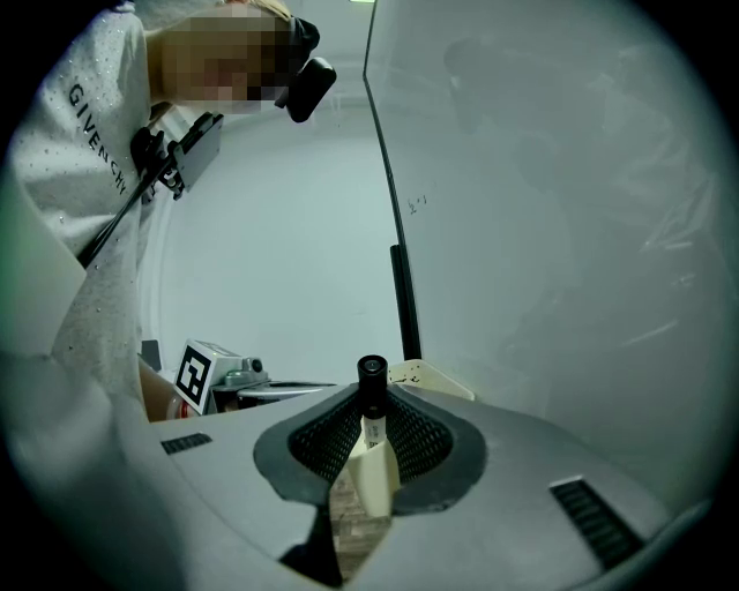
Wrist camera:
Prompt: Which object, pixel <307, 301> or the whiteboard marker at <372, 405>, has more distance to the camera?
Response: Pixel <307, 301>

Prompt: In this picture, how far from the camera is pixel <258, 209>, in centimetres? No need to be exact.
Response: 130 centimetres

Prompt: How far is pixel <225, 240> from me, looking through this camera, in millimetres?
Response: 1238 millimetres

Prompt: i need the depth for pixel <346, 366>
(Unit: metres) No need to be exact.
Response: 1.32 metres

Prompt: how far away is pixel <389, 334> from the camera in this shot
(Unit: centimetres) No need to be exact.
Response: 137 centimetres

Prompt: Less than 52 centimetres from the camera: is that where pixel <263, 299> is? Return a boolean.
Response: False

